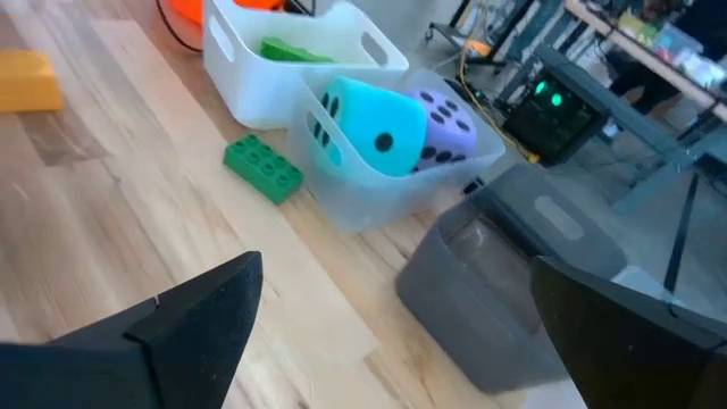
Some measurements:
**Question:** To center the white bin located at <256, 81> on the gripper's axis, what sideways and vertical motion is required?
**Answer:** The sideways and vertical offset from the gripper's axis to the white bin located at <256, 81> is 105 mm left and 44 mm up.

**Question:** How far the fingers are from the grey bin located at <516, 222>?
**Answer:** Around 338 mm to the grey bin located at <516, 222>.

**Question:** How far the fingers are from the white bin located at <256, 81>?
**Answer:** Around 267 mm to the white bin located at <256, 81>.

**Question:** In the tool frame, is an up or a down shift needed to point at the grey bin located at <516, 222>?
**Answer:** In gripper coordinates, the vertical direction toward the grey bin located at <516, 222> is down.

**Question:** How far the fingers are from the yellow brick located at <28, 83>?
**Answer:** Around 310 mm to the yellow brick located at <28, 83>.

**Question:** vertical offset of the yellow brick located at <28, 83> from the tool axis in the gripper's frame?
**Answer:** The TCP, moving up or down in gripper coordinates to center on the yellow brick located at <28, 83>, needs to go 45 mm up.

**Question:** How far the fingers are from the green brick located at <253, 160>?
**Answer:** Around 232 mm to the green brick located at <253, 160>.

